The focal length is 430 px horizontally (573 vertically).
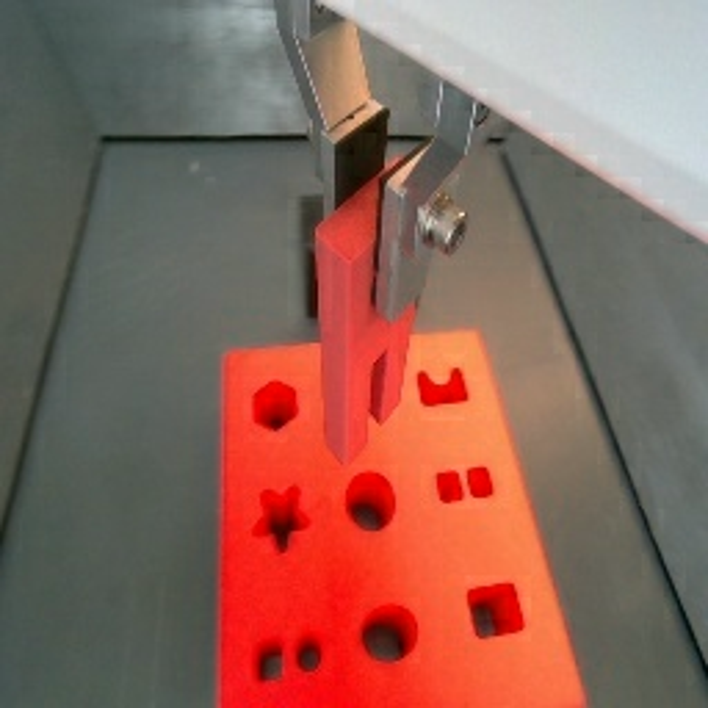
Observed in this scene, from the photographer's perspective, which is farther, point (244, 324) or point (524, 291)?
point (524, 291)

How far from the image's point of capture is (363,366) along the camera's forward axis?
0.158m

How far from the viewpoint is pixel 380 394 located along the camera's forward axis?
0.192 metres

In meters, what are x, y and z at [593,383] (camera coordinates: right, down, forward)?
(0.257, 0.020, 0.446)

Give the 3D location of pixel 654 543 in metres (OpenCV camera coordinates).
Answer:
(0.269, 0.122, 0.375)

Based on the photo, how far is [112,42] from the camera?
0.495 m

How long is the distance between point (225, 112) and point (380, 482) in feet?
1.404

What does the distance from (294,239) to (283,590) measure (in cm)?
30.8

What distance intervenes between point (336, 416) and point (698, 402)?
37.4 cm

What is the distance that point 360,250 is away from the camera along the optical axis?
0.122 metres

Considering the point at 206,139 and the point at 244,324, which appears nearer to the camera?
the point at 244,324

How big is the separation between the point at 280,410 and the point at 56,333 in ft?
0.775

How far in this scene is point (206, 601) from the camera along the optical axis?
1.068 ft

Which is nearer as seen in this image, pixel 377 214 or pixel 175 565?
pixel 377 214

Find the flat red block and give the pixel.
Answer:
[418,595]

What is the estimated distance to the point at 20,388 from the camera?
37.2 cm

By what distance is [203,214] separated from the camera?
1.671 feet

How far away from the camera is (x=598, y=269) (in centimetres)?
46.9
